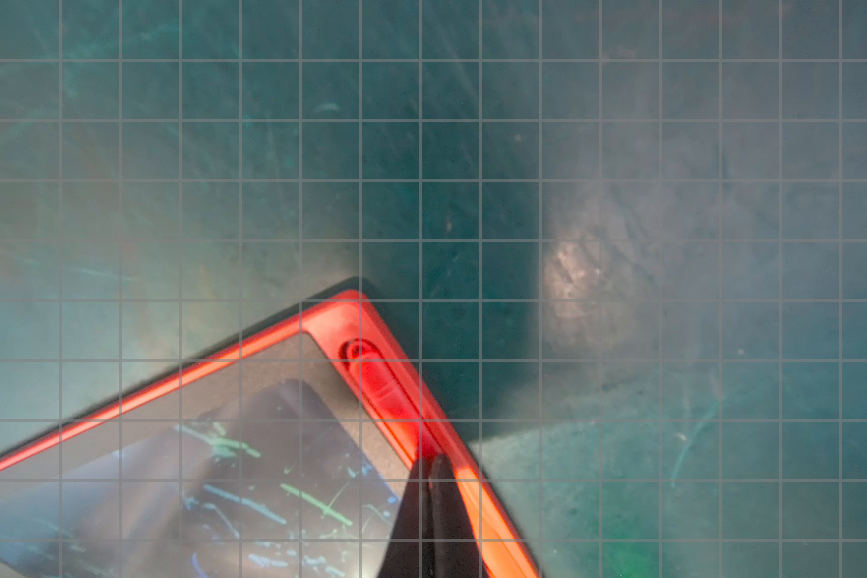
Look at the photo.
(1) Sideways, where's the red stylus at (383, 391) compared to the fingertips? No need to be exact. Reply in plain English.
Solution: 0.01 meters to the left to line up with the red stylus at (383, 391).
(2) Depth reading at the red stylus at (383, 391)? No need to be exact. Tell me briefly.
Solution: Maybe 0.09 meters.
